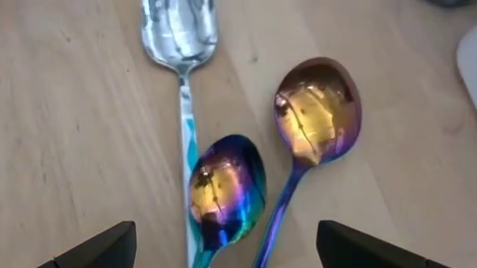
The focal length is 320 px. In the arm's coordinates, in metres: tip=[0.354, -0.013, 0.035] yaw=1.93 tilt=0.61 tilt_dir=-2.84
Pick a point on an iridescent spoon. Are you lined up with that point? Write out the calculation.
Iridescent spoon: pixel (316, 99)
Going straight down, the gripper lands at: (220, 235)
Gap right in the picture ≈ 0.046 m
Gap up in the picture ≈ 0.062 m
Picture right, in the arm's axes = (cos(yaw), sin(yaw)) = (cos(1.93), sin(1.93)) = (-0.352, 0.936)
Picture up, in the arm's axes = (-sin(yaw), cos(yaw)) = (-0.936, -0.352)
Move = gap right · picture right + gap up · picture up = 0.046 · (-0.352, 0.936) + 0.062 · (-0.936, -0.352) = (-0.074, 0.021) m
New position = tip + move = (0.354, -0.013) + (-0.074, 0.021) = (0.280, 0.008) m
Length of the move = √((-0.074)² + 0.021²) = 0.077 m
Lined up (within 0.02 m)? 0.077 ≥ 0.02, so no
